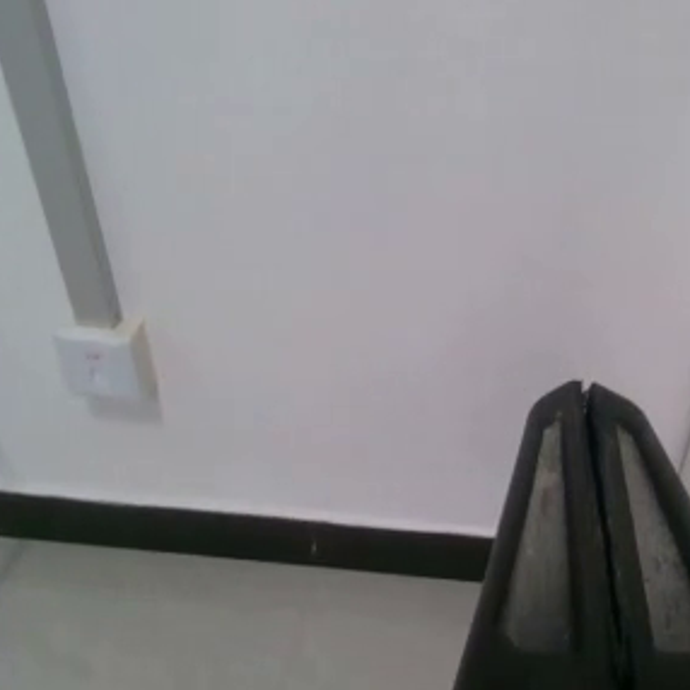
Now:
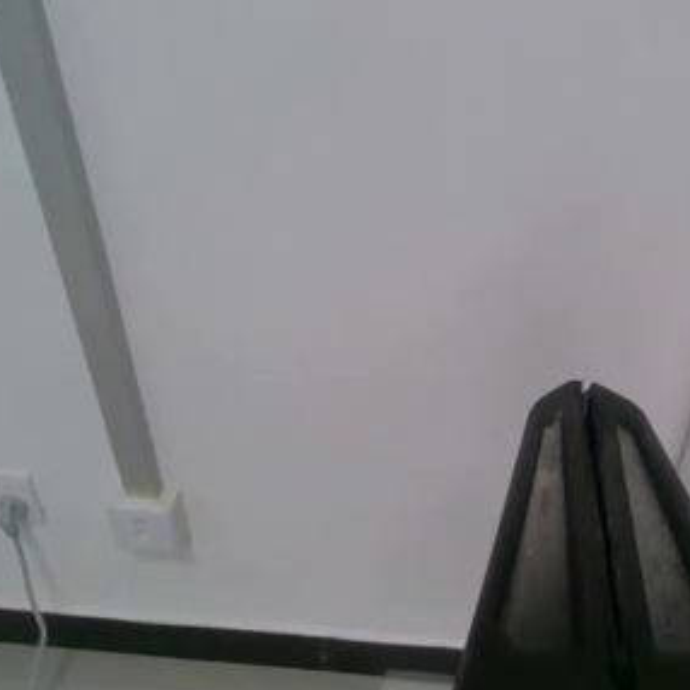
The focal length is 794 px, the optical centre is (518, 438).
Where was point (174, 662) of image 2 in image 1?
[141, 556]
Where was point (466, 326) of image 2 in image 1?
[485, 82]
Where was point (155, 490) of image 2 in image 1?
[113, 320]
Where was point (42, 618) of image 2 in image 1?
out of view
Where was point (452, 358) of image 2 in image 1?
[467, 128]
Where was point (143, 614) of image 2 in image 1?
[104, 494]
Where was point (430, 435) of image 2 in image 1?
[440, 241]
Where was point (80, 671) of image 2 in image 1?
[30, 564]
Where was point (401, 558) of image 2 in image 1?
[405, 416]
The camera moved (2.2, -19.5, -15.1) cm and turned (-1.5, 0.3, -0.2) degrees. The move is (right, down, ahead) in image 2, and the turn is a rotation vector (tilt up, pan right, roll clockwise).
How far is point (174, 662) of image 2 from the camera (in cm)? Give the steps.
Match in image 1: (141, 556)
Lens distortion: small
With the camera's turn undone = (141, 556) rotated by (1.5, -0.3, 0.2) degrees = (137, 534)
Disparity in y = 534 - 662 = -128 px
Pixels from centre = 534 - 438 = 96 px
Depth = (focal length * move down - pixels from centre * move ahead) / disparity = (794 * (-19.5) - 96 * (-15.1)) / (-128) = (-15483 - (-1449.6)) / (-128) = -14033.4 / (-128) = 109.6 cm
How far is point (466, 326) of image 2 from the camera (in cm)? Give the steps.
Match in image 1: (485, 82)
Lens distortion: small
With the camera's turn undone = (485, 82) rotated by (1.5, -0.3, 0.2) degrees = (482, 57)
Disparity in y = 57 - 326 = -269 px
Pixels from centre = 57 - 438 = -381 px
Depth = (focal length * move down - pixels from centre * move ahead) / disparity = (794 * (-19.5) - (-381) * (-15.1)) / (-269) = (-15483 - 5753.1) / (-269) = -21236.1 / (-269) = 78.9 cm
